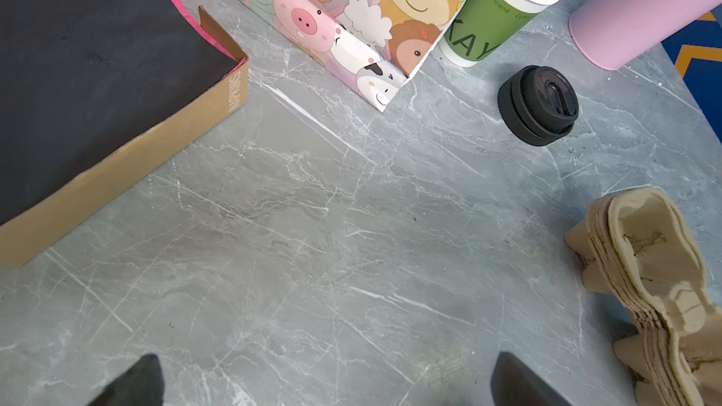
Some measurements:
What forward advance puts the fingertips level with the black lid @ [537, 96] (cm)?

Counting only the direction the gripper points, the black lid @ [537, 96] is ahead of the jaw tips by 31.5 cm.

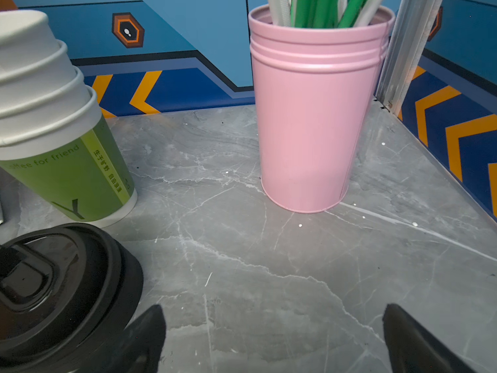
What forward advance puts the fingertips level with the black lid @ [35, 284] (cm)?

Counting only the direction the gripper points, the black lid @ [35, 284] is ahead of the jaw tips by 3.7 cm.

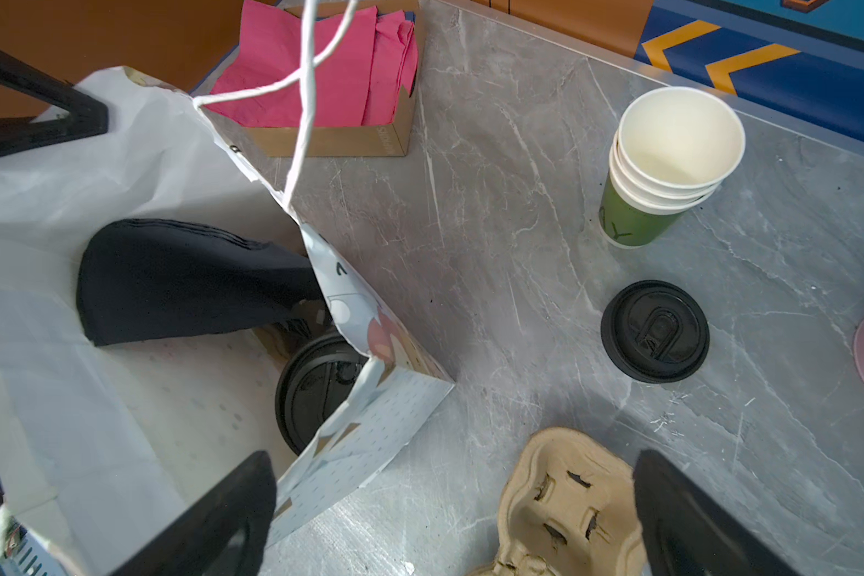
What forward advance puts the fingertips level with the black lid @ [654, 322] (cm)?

Counting only the direction the gripper points, the black lid @ [654, 322] is ahead of the jaw tips by 21.9 cm.

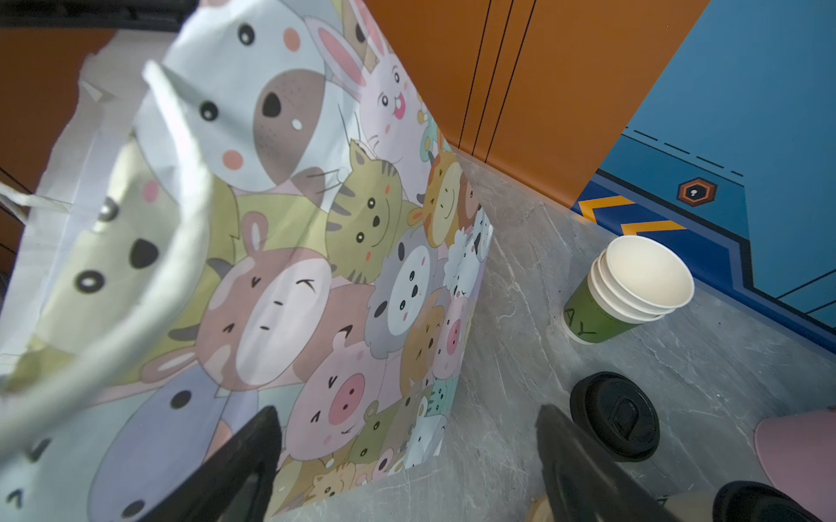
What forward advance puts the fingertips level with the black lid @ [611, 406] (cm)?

Counting only the direction the gripper points, the black lid @ [611, 406] is ahead of the jaw tips by 16.9 cm.

